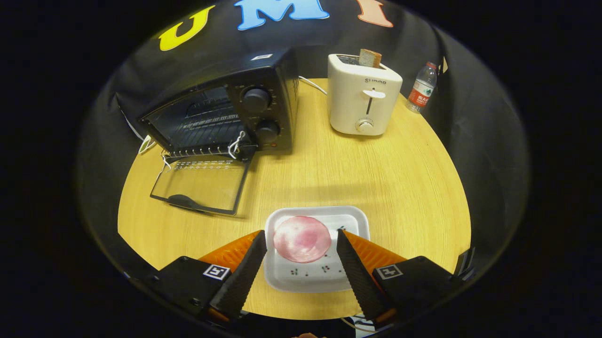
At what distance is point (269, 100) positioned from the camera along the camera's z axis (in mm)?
179

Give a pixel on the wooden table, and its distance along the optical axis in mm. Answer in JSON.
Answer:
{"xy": [376, 173], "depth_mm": 255}

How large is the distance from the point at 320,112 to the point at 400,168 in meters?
0.254

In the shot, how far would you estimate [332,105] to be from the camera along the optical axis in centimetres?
27.1

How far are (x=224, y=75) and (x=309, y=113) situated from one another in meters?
0.262

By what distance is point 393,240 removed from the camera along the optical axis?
7.12 inches

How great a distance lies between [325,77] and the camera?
523 mm

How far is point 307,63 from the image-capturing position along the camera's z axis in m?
0.464

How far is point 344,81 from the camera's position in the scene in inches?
7.92

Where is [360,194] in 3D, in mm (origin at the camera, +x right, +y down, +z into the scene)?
(91, 42, 233)

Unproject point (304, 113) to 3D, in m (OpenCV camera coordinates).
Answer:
(-0.001, -0.173, 0.369)

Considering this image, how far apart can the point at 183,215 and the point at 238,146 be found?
0.199 meters

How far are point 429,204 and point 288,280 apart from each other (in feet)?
0.934

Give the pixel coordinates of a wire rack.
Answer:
[197, 129]

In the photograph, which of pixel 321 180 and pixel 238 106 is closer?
pixel 238 106

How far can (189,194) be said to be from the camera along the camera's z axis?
9.50 inches

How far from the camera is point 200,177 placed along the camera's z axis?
266 millimetres

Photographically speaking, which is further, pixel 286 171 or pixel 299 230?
pixel 286 171

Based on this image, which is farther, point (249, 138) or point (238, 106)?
point (249, 138)
